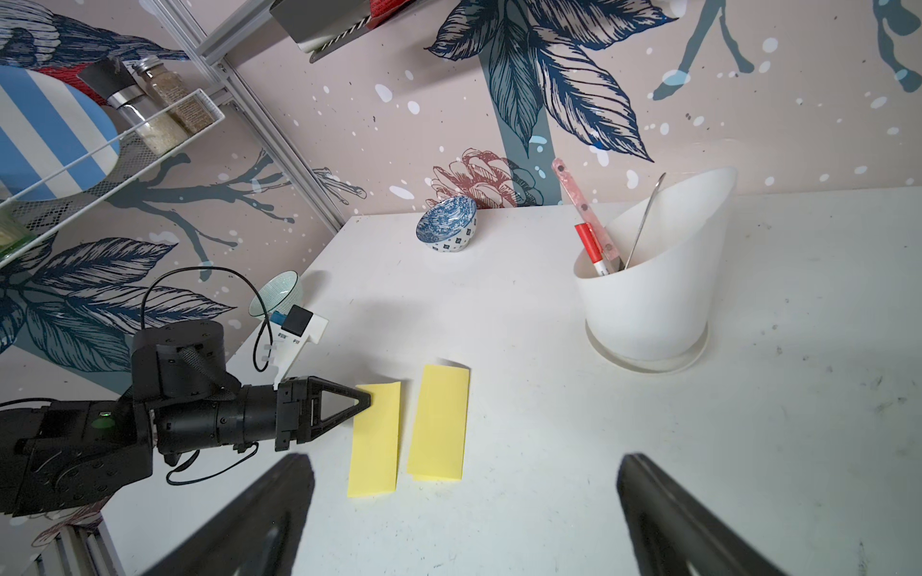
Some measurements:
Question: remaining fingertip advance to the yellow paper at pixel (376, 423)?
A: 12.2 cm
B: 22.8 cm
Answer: B

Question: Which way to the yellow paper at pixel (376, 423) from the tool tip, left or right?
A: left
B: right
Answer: A

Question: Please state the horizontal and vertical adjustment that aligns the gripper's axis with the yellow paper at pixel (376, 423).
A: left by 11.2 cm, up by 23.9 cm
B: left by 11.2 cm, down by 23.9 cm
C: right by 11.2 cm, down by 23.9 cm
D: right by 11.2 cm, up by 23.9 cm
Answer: B

